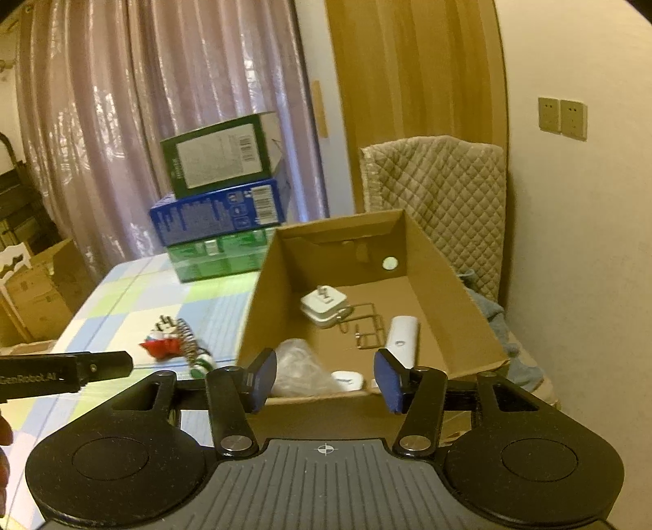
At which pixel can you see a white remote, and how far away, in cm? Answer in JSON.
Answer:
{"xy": [401, 341], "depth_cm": 38.0}

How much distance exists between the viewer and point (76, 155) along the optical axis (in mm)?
1229

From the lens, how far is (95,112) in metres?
1.133

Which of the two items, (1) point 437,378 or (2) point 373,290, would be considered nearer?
(1) point 437,378

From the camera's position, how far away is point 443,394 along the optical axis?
0.077m

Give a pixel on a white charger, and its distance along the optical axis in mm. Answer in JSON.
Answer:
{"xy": [324, 305], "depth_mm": 456}

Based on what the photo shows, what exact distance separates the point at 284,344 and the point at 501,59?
36.82 inches

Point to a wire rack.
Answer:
[367,326]

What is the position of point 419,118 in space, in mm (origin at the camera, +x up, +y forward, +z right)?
(423, 686, 244)

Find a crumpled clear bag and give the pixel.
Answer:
(300, 367)

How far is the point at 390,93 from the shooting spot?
0.645m

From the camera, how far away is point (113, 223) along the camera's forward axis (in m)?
1.498

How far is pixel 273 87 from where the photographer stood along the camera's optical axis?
1.291 m

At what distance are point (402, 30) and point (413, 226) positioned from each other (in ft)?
1.854

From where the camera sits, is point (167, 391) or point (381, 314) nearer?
point (167, 391)

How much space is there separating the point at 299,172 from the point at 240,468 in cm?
162.6

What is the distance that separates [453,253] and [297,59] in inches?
46.08

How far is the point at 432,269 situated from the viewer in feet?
1.210

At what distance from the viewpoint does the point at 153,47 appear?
3.348 feet

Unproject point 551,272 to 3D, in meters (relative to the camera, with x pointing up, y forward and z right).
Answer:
(0.027, 0.684, 0.633)

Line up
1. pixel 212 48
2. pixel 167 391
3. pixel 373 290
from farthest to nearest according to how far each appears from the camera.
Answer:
pixel 212 48, pixel 373 290, pixel 167 391
